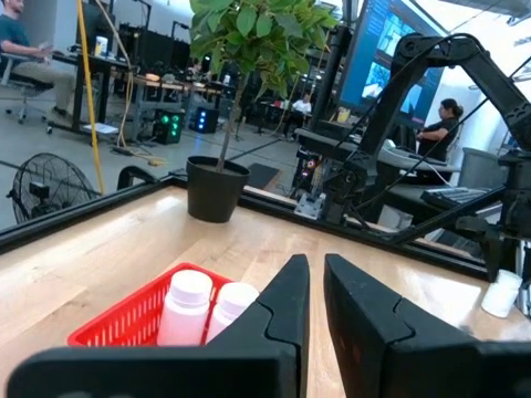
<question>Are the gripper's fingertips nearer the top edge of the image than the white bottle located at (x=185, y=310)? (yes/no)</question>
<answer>Yes.</answer>
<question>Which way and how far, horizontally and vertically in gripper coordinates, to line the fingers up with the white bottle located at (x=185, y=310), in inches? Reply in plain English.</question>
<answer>The alignment correction needed for the white bottle located at (x=185, y=310) in the gripper frame is 3.5 in to the left and 5.1 in down.</answer>
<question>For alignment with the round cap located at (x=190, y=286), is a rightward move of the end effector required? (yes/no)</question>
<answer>no</answer>
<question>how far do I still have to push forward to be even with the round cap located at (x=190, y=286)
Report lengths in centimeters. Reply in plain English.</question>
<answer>Projected onto the approach axis, the distance from the fingertips to the round cap located at (x=190, y=286) comes to 16.5 cm.</answer>
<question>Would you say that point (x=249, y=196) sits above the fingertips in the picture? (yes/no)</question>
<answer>Yes.</answer>
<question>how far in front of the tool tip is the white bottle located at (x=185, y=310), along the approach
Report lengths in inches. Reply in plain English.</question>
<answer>For the fingertips to be even with the white bottle located at (x=185, y=310), the arm must advance 6.0 in.</answer>
